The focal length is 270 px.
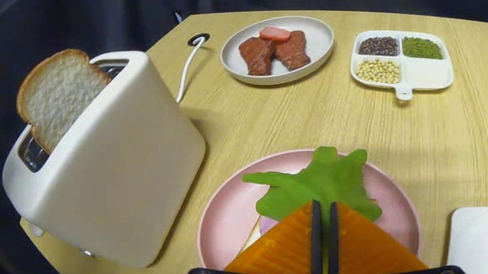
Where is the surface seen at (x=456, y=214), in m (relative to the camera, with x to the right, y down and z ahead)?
(0.191, 0.098, 0.194)

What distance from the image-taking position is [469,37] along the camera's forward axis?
0.349m

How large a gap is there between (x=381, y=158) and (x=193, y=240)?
0.234 metres

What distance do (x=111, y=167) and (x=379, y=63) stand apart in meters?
0.379

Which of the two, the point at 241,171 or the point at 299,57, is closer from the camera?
the point at 241,171

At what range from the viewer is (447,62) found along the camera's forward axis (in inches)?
12.06

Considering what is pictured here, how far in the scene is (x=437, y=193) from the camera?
22.2 centimetres

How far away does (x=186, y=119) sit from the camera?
0.308m

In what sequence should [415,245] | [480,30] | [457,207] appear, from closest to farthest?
[415,245], [457,207], [480,30]

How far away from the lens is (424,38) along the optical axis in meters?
0.363

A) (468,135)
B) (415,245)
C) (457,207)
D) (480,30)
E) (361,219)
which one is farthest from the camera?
(480,30)

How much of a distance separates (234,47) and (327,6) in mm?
341

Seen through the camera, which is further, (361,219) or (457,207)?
(457,207)

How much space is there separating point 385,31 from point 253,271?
1.580 feet

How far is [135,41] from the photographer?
0.863 meters

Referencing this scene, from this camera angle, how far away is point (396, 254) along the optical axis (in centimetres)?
8.6

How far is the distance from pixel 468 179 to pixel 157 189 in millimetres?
323

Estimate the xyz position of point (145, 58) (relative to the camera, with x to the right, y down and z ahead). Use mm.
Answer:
(-98, -78, 237)

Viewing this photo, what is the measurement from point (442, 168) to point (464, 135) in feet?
0.215

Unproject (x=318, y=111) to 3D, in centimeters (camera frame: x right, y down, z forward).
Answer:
(9.8, -3.8, 34.9)

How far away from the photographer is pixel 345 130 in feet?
1.036

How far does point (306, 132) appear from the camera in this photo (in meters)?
0.332

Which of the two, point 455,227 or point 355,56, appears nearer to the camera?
point 455,227
